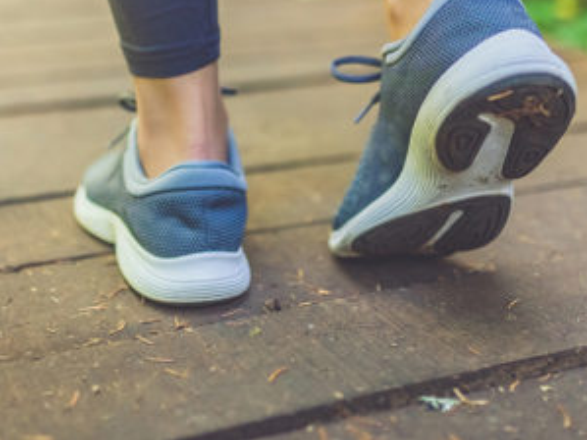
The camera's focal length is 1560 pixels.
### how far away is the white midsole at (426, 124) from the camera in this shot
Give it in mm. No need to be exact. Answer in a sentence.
That's 945 mm.

